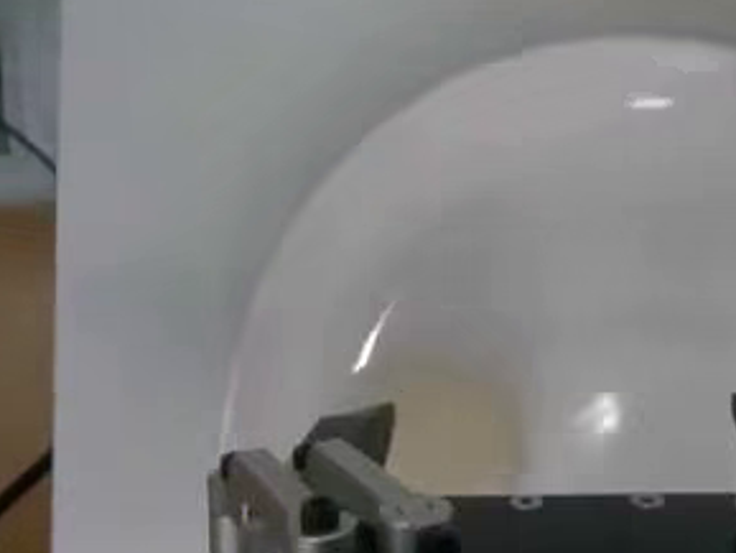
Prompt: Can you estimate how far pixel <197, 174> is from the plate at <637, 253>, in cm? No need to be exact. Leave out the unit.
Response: 18

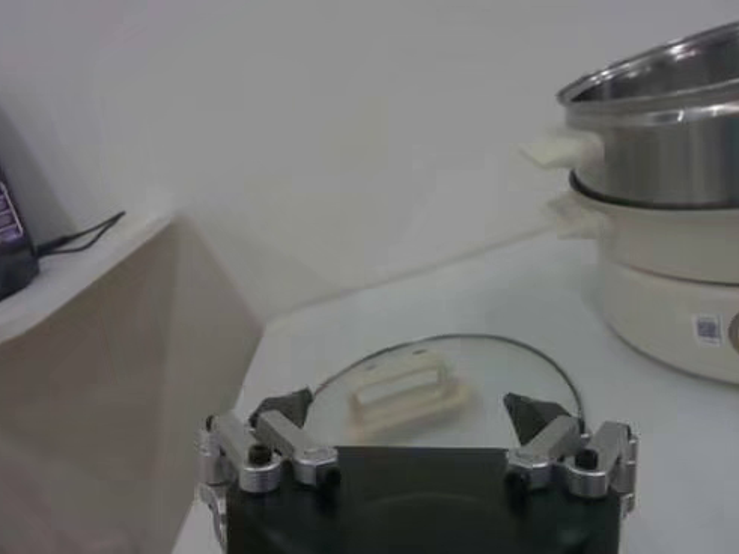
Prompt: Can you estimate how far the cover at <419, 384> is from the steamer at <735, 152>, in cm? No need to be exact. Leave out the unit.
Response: 26

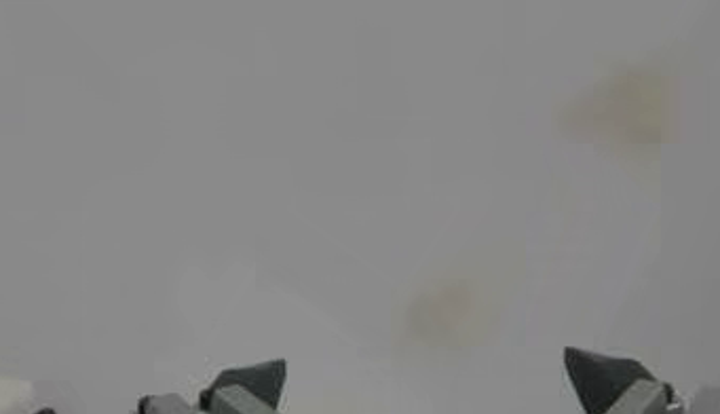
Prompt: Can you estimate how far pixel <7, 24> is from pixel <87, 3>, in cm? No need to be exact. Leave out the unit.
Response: 7

